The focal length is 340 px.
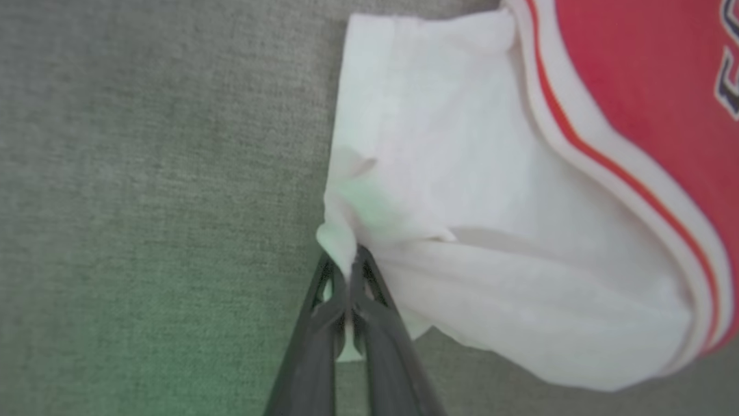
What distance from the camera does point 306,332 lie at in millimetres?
67

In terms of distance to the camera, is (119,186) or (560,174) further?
(560,174)

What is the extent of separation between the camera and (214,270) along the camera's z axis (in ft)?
0.289

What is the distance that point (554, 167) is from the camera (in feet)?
0.369

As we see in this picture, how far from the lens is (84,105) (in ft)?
0.249

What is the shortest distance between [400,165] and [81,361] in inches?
4.01

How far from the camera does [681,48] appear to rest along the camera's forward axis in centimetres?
11.7

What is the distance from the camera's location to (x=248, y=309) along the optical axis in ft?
0.301

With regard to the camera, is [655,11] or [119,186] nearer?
[119,186]

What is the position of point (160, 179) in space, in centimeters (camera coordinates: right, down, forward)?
(-5.3, -0.7, 8.2)

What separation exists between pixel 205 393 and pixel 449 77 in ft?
0.377

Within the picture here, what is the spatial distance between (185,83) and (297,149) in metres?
0.032

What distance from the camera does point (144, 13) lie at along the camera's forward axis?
7.7 centimetres

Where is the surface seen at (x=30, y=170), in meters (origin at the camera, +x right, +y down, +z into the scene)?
(-0.083, -0.009, 0.074)

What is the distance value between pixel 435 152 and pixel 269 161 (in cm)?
4.7

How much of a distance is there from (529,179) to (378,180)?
2.08 inches

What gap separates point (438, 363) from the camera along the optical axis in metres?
0.114

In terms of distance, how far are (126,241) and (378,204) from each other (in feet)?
0.217

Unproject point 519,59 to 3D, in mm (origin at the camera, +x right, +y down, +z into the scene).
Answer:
(45, -45, 103)

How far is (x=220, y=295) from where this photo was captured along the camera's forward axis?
0.089 metres
